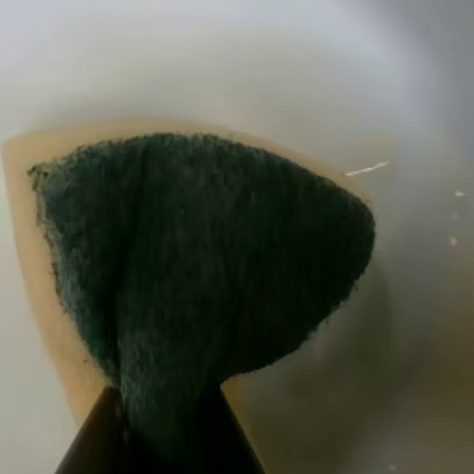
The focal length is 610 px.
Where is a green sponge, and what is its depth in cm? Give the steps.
Location: (211, 241)
Edge pixels: (99, 144), (284, 355)
Apparent span = sqrt((284 - 99)**2 + (355 - 144)**2) = 281 px
True span ~ 4.9 cm
Distance from the camera = focal length * true span / apparent span = 610 * 4.9 / 281 = 10.6 cm
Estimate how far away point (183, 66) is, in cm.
11.6
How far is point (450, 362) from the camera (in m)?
0.13
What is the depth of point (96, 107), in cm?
11.7
